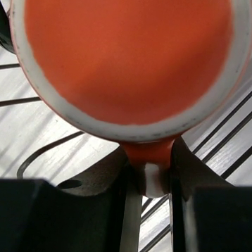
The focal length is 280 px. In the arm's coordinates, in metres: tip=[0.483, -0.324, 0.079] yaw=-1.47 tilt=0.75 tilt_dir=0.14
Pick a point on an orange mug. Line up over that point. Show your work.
Orange mug: at (129, 25)
Where the gripper would land: (157, 133)
Gap right in the image ≈ -0.001 m
Gap up in the image ≈ 0.047 m
Image right, in the arm's axes = (cos(yaw), sin(yaw)) = (cos(-1.47), sin(-1.47)) = (0.101, -0.995)
Image up, in the arm's axes = (-sin(yaw), cos(yaw)) = (0.995, 0.101)
Move = gap right × image right + gap up × image up = -0.001 × (0.101, -0.995) + 0.047 × (0.995, 0.101) = (0.047, 0.006) m
Target = tip + move = (0.483, -0.324) + (0.047, 0.006) = (0.530, -0.318) m
Distance to move = √(0.047² + 0.006²) = 0.047 m
Lined up already (within 0.02 m)? 0.047 ≥ 0.02, so no
